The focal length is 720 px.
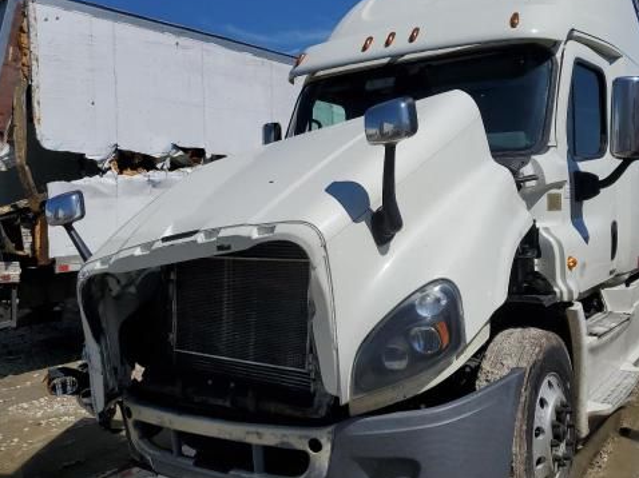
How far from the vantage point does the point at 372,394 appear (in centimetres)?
279

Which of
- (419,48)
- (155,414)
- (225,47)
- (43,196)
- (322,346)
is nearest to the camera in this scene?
(322,346)

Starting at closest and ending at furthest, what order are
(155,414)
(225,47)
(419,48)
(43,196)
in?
1. (155,414)
2. (419,48)
3. (43,196)
4. (225,47)

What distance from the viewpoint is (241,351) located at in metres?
3.27

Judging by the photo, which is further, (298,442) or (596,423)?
(596,423)

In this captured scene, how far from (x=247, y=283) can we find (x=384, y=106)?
101 cm

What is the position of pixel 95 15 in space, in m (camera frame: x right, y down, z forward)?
(-2.23, -2.23, 7.24)

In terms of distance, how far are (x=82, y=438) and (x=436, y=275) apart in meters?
3.71

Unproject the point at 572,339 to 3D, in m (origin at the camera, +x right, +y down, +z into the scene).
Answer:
(1.40, 0.56, 3.91)

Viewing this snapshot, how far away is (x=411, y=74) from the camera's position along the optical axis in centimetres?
447

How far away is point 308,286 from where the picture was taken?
3.02m

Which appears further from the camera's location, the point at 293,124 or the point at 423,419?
the point at 293,124

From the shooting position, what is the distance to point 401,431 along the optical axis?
274 centimetres

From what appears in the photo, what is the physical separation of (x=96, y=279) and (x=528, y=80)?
2.57 meters

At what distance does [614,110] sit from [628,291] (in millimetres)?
2142

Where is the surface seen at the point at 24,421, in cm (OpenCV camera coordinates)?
(-241, 150, 600)

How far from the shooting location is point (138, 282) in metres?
3.69

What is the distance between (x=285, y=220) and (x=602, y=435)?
3.35 m

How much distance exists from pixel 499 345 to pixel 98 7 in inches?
225

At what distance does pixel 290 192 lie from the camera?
10.2ft

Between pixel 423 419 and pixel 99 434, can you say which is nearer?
pixel 423 419

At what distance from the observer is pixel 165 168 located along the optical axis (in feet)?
26.2

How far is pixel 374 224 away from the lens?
9.57 feet
